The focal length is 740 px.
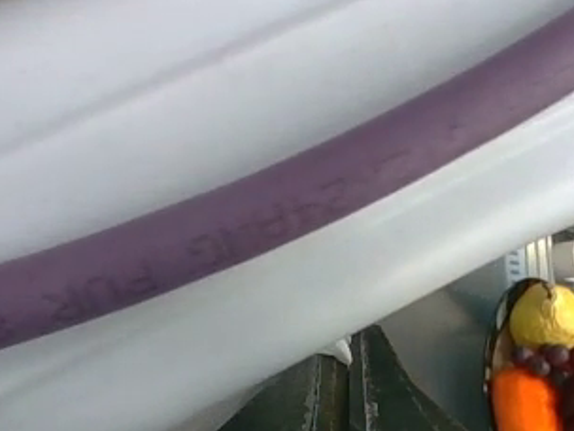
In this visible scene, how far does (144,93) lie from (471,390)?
0.66 m

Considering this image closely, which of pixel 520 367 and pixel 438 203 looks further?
pixel 520 367

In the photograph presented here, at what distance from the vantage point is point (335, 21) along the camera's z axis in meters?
0.07

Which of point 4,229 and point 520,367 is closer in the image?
point 4,229

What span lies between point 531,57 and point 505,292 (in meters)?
0.73

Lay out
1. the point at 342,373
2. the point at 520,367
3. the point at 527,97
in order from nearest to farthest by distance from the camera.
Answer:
the point at 527,97, the point at 342,373, the point at 520,367

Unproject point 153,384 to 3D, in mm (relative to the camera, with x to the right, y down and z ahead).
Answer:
(-15, 19, 86)

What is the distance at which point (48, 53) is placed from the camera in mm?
73

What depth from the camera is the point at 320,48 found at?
7.3 cm

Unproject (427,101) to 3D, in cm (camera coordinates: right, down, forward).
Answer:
(1.3, -1.1, 7.0)

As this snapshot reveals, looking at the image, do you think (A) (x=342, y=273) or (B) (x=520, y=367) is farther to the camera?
(B) (x=520, y=367)

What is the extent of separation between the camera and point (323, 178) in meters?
0.07

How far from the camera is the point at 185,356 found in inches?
3.38

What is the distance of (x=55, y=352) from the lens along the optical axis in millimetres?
81

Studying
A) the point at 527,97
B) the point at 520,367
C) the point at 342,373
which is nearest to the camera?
the point at 527,97

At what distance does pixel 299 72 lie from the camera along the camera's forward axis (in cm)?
7.3

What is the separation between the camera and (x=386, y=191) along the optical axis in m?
0.07

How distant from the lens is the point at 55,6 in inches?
2.94

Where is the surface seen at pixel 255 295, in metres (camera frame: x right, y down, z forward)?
(-0.003, 0.009, 0.082)

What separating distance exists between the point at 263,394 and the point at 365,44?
0.165ft
